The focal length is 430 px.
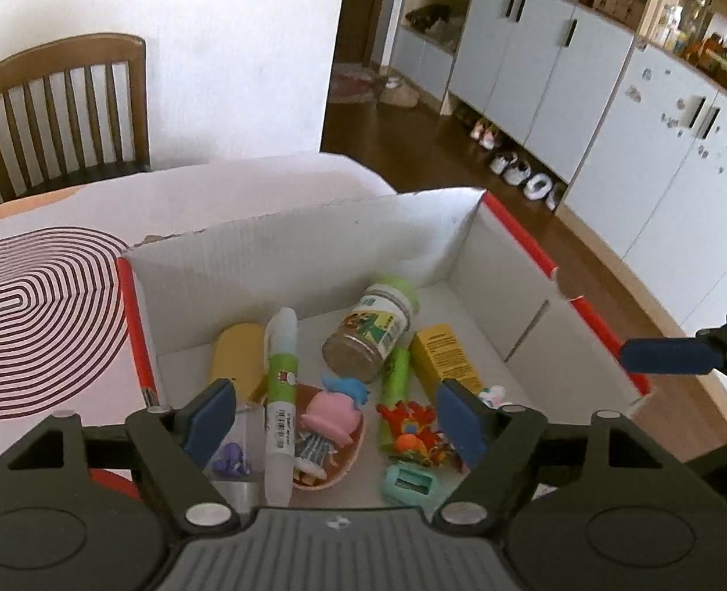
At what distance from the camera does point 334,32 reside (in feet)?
3.485

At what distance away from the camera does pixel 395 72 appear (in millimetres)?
2747

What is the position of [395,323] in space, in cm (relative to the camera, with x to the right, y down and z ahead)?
(2.4, 2.0, 32.2)

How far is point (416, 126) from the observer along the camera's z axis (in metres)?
2.367

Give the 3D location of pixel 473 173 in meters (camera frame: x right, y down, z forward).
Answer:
(0.570, -0.619, 2.125)

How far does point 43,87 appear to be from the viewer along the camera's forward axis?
2.437 ft

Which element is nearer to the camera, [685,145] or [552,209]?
[685,145]

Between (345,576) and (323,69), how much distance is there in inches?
51.34

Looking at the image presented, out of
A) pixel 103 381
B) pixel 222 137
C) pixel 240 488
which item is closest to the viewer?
pixel 240 488

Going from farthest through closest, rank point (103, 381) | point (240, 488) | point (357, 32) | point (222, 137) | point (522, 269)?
1. point (357, 32)
2. point (222, 137)
3. point (522, 269)
4. point (103, 381)
5. point (240, 488)

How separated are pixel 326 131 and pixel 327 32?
1.103 m

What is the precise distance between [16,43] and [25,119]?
7.98 inches

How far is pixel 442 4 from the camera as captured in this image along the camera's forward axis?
244.5 centimetres

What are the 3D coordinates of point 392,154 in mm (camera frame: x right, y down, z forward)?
(152, -704, 2102)

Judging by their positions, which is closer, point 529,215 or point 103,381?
point 103,381

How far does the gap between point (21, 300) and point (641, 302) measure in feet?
6.745

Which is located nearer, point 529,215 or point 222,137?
point 222,137

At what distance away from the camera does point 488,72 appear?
6.791ft

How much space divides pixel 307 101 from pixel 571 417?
1173 mm

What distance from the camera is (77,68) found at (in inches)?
29.52

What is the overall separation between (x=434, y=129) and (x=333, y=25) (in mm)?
1446

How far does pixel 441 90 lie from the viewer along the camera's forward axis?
244.4 centimetres

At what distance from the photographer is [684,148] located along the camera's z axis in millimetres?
1286
